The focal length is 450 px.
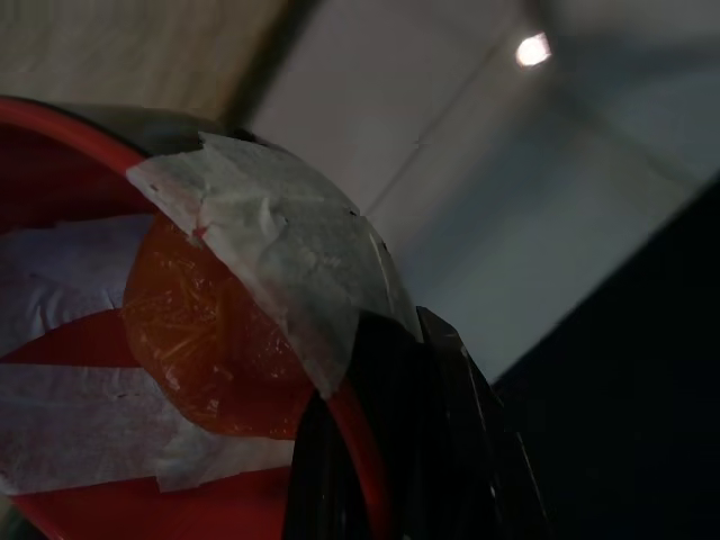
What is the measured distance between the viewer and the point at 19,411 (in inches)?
5.13

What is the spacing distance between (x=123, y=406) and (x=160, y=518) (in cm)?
3.7

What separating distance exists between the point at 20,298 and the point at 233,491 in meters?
0.088

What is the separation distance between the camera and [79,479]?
0.455 ft

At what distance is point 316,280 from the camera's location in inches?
2.47

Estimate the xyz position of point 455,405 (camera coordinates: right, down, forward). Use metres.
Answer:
(0.014, 0.020, 0.066)

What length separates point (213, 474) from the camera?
0.494 feet

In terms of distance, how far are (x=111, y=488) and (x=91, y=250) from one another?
0.077 m

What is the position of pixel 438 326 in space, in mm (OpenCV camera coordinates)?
(14, 10, 81)

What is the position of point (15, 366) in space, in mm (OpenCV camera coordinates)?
(-101, 28, 129)

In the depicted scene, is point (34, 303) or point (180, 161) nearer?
point (180, 161)

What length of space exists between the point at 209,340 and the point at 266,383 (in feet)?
0.065

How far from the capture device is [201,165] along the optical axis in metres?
0.064

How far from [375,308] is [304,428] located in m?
0.020

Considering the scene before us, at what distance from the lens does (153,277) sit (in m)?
0.118

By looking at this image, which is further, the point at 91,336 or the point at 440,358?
the point at 91,336

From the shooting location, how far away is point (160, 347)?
119 millimetres

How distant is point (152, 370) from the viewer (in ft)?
0.399

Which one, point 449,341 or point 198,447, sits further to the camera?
point 198,447

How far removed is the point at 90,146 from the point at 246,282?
2.9cm

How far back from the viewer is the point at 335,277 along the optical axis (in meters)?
0.066
